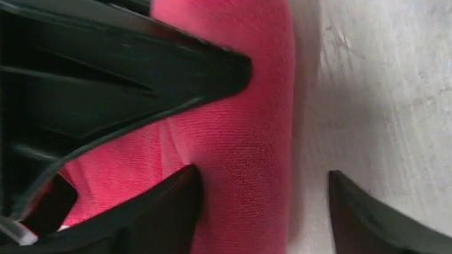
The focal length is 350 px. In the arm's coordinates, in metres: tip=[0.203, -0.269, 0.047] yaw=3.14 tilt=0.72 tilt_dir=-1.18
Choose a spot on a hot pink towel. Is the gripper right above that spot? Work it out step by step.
Hot pink towel: pixel (246, 142)
Where the gripper would land: (263, 176)
Gap right in the picture: about -0.004 m
Gap up in the picture: about 0.017 m
Picture right, in the arm's axes = (cos(yaw), sin(yaw)) = (cos(3.14), sin(3.14)) = (-1.000, 0.002)
Picture up, in the arm's axes = (-sin(yaw), cos(yaw)) = (-0.002, -1.000)
Move = gap right * picture right + gap up * picture up = -0.004 * (-1.000, 0.002) + 0.017 * (-0.002, -1.000) = (0.004, -0.017) m
New position = tip + move = (0.203, -0.269) + (0.004, -0.017) = (0.207, -0.286) m
Length of the move = sqrt(0.004^2 + (-0.017)^2) = 0.017 m
Lined up (within 0.02 m)? 0.017 < 0.02, so yes
